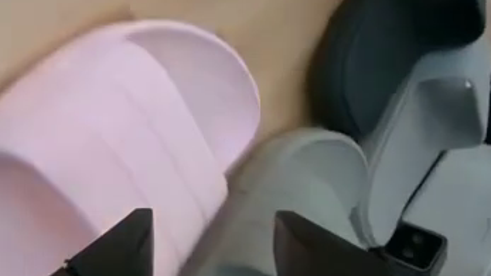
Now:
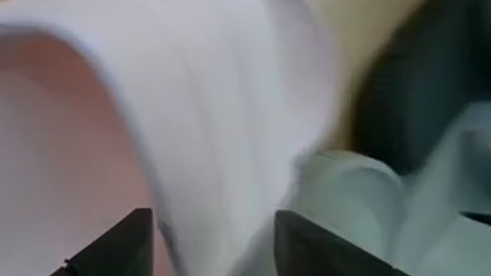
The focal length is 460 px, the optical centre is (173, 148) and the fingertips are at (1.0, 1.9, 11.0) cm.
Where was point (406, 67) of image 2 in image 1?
[342, 50]
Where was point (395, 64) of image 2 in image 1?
[333, 48]
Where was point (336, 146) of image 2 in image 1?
[290, 126]
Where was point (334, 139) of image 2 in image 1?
[288, 120]
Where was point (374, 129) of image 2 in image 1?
[325, 104]
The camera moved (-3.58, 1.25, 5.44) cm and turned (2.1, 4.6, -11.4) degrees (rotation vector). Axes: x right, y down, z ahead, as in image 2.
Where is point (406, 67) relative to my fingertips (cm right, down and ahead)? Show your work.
In image 1: (342, 50)
Lens distortion: small
With the camera's turn undone = (342, 50) rotated by (-2.1, -4.6, 11.4) degrees = (314, 100)
Parallax in x = 314 − 406 = -92 px
Pixels from centre = 314 − 173 = 141 px
Depth = (focal length × move right − pixels from centre × move ahead) ÷ parallax = (460 × (-3.58) − 141 × 5.44) ÷ (-92) = (-1646.8 − 767.04) ÷ (-92) = -2413.84 ÷ (-92) = 26.2 cm
Right of the camera = (x − centre x) × depth ÷ focal length = (406 − 173) × 26.2 ÷ 460 = 13.3 cm
Down from the camera = (y − centre y) × depth ÷ focal length = (67 − 148) × 26.2 ÷ 460 = -4.6 cm
Offset = (right, down, depth) − fingertips = (13.3, -4.6, 26.2) − (1.0, 1.9, 11.0) = (12.3, -6.5, 15.2) cm
If I closed now, would that point be between the fingertips? no
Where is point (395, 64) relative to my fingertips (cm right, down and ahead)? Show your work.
In image 1: (333, 48)
Lens distortion: small
With the camera's turn undone = (333, 48) rotated by (-2.1, -4.6, 11.4) degrees = (306, 97)
Parallax in x = 306 − 395 = -89 px
Pixels from centre = 306 − 173 = 133 px
Depth = (focal length × move right − pixels from centre × move ahead) ÷ parallax = (460 × (-3.58) − 133 × 5.44) ÷ (-89) = (-1646.8 − 723.52) ÷ (-89) = -2370.32 ÷ (-89) = 26.6 cm
Right of the camera = (x − centre x) × depth ÷ focal length = (395 − 173) × 26.6 ÷ 460 = 12.8 cm
Down from the camera = (y − centre y) × depth ÷ focal length = (64 − 148) × 26.6 ÷ 460 = -4.9 cm
Offset = (right, down, depth) − fingertips = (12.8, -4.9, 26.6) − (1.0, 1.9, 11.0) = (11.8, -6.8, 15.6) cm
If I closed now, would that point be between the fingertips? no
